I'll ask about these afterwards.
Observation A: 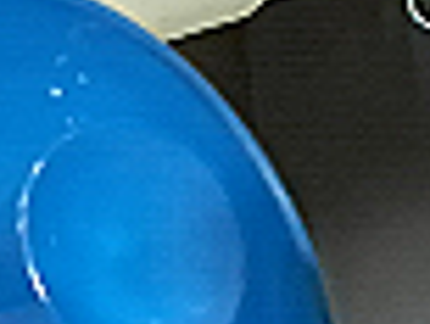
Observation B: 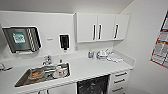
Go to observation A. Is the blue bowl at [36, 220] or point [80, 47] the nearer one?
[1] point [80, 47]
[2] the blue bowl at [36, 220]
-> 1
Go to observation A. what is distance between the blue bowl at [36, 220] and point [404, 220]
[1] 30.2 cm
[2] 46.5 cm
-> 1
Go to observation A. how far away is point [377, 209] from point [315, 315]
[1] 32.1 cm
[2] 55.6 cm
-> 1
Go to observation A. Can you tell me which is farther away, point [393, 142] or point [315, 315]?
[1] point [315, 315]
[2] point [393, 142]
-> 2
